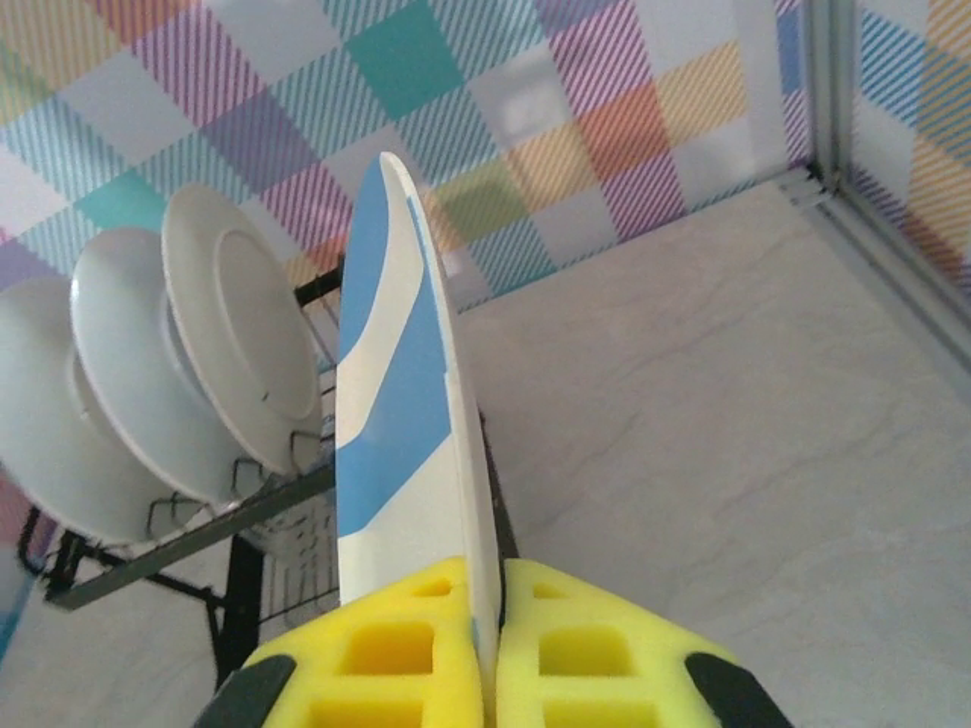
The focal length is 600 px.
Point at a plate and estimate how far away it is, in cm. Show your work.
Position in the image: (240, 325)
Opposite edges: (181, 190), (304, 468)
Size in the image = sqrt((304 - 181)^2 + (468 - 190)^2) = 304 px
Actual size: about 18.3 cm
Distance from the camera = focal length * actual size / size in the image = 600 * 18.3 / 304 = 36.1 cm
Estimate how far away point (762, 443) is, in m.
0.513
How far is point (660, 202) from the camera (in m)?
0.727
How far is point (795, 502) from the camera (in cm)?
47.2
